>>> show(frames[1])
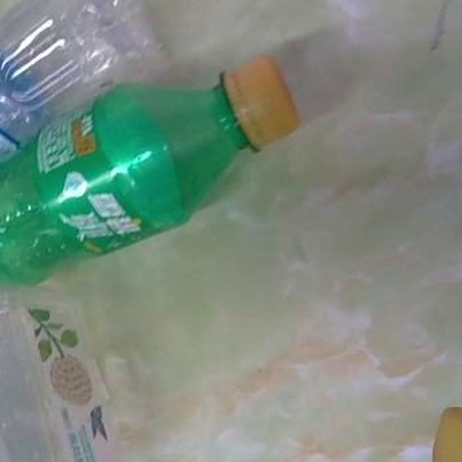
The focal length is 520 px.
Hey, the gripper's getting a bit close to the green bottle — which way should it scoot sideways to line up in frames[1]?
left

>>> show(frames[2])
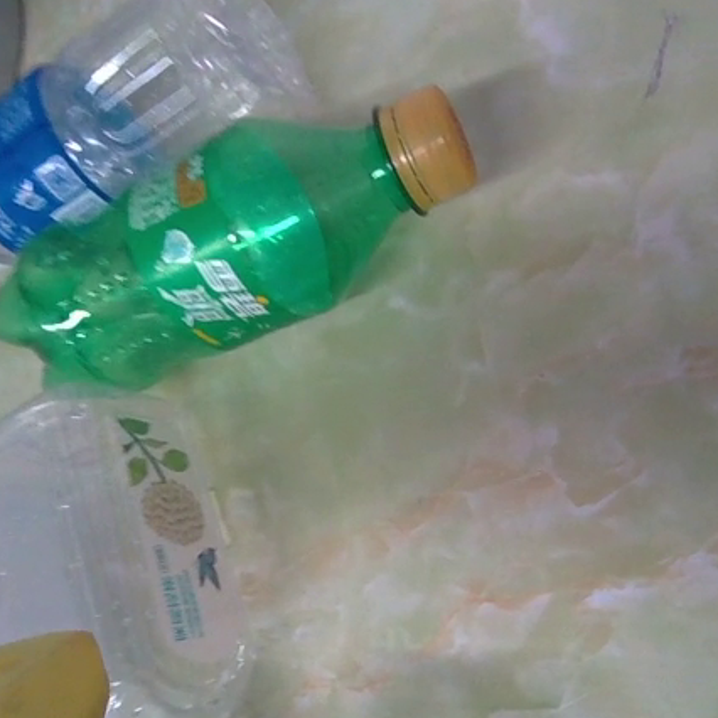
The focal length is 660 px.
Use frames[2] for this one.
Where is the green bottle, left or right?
left

